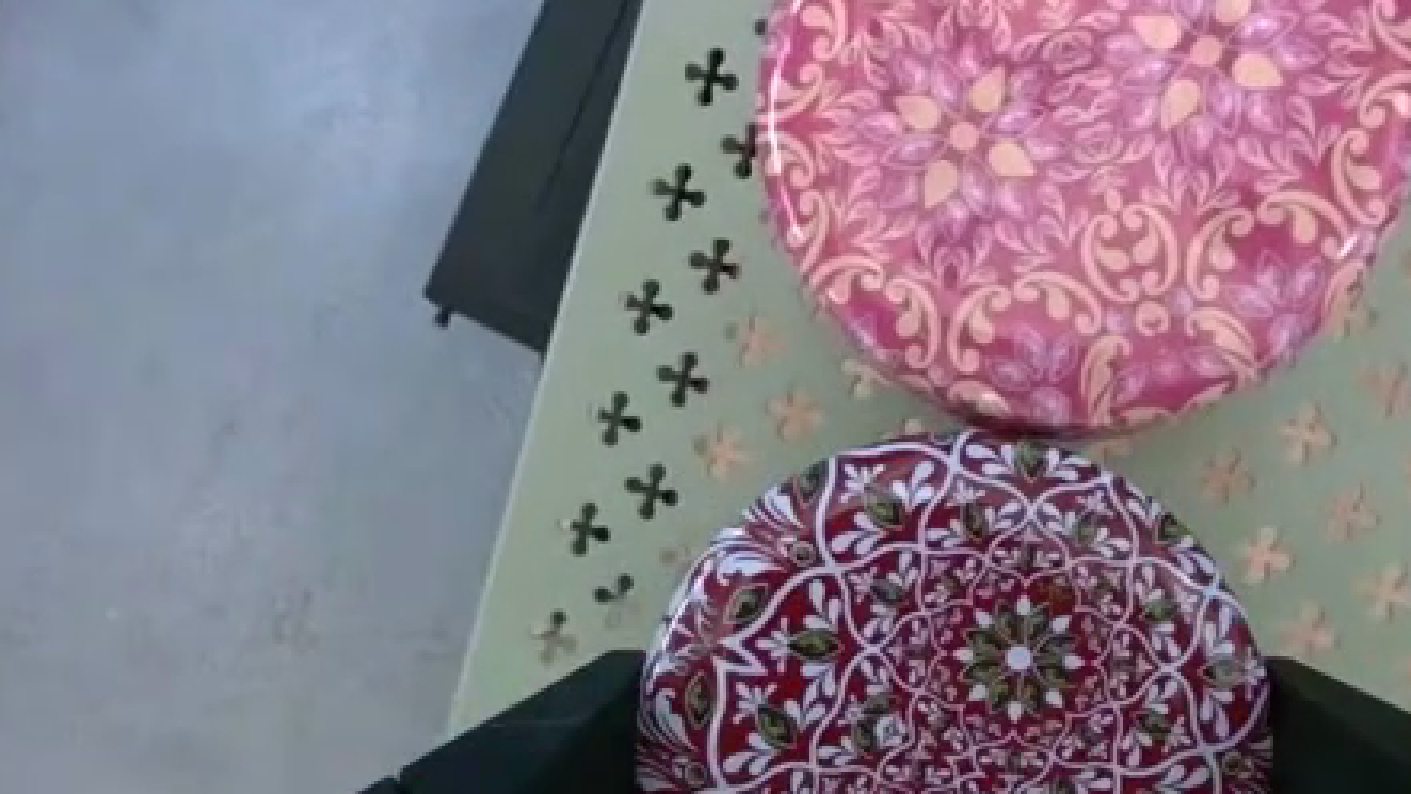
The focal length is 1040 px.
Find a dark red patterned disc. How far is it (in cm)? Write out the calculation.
Pixel: (955, 747)
Edge pixels: (638, 752), (1268, 752)
Size in pixels = 1268 - 638 = 630 px
Actual size ≈ 5.6 cm
Distance = focal length × actual size / size in pixels = 1040 × 5.6 / 630 = 9.2 cm
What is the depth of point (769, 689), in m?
0.09
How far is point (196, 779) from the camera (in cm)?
122.0
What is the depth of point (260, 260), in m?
1.19
